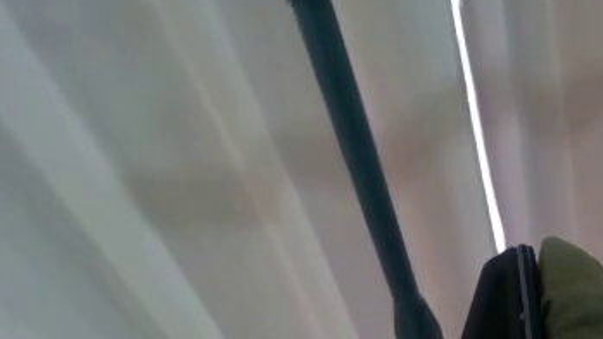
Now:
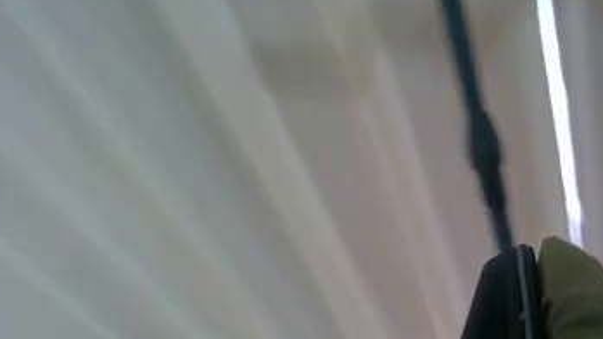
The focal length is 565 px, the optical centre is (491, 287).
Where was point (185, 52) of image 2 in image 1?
[38, 186]
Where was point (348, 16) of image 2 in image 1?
[246, 145]
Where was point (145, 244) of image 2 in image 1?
out of view
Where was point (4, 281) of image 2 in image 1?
out of view
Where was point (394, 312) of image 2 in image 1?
out of view
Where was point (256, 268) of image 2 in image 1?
out of view
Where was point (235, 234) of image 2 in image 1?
out of view
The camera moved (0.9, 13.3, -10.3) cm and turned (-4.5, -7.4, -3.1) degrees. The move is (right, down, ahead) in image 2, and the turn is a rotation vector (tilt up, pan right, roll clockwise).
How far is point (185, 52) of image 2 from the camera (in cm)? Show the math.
Match in image 1: (38, 186)
Lens distortion: small
Without the rotation = (38, 186) rotated by (4.5, 7.4, 3.1) degrees = (147, 129)
Parallax in y = 129 - 52 = 77 px
Pixels from centre = 129 - 287 = -158 px
Depth = (focal length * move down - pixels from centre * move ahead) / parallax = (565 * 13.3 - (-158) * (-10.3)) / 77 = (7514.5 - 1627.4) / 77 = 5887.1 / 77 = 76.5 cm
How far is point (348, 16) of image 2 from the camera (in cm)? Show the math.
Match in image 1: (246, 145)
Lens distortion: small
Without the rotation = (246, 145) rotated by (4.5, 7.4, 3.1) degrees = (333, 93)
Parallax in y = 93 - 16 = 77 px
Pixels from centre = 93 - 287 = -194 px
Depth = (focal length * move down - pixels from centre * move ahead) / parallax = (565 * 13.3 - (-194) * (-10.3)) / 77 = (7514.5 - 1998.2) / 77 = 5516.3 / 77 = 71.6 cm
